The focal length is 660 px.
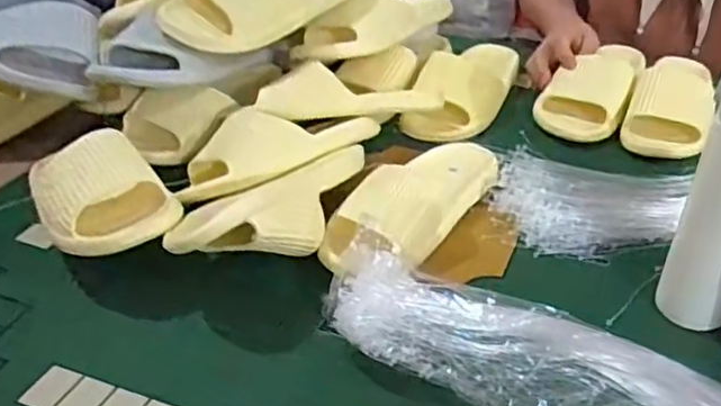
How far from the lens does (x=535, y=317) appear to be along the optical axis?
52.6cm

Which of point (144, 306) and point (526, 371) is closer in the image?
point (526, 371)

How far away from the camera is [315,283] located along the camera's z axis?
0.63m

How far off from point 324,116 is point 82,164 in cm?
25.6

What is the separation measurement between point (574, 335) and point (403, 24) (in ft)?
1.73

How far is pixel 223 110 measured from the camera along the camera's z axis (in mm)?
828

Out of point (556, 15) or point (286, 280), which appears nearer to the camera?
point (286, 280)

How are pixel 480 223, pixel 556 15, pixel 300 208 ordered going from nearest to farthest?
pixel 300 208 → pixel 480 223 → pixel 556 15

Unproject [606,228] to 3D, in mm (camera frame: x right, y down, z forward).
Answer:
(248, 26, 649)

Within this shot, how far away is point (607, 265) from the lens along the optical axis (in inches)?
24.86

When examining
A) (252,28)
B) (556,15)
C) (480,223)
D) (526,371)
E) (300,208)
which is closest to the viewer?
(526,371)

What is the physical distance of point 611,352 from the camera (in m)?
0.49

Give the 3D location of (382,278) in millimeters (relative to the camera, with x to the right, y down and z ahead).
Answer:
(20, 63, 543)

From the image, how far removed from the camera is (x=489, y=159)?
0.75 meters

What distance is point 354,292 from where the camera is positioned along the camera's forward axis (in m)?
0.53

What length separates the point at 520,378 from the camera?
0.49 m

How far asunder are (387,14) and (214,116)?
256 mm

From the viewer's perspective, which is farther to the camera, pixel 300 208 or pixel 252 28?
pixel 252 28

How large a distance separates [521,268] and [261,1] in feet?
1.40

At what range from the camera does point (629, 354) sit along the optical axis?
0.49 m

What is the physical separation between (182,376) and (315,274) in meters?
0.15

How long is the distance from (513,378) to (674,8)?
71.7 centimetres

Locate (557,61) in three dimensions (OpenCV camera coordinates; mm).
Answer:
(265, -186, 893)
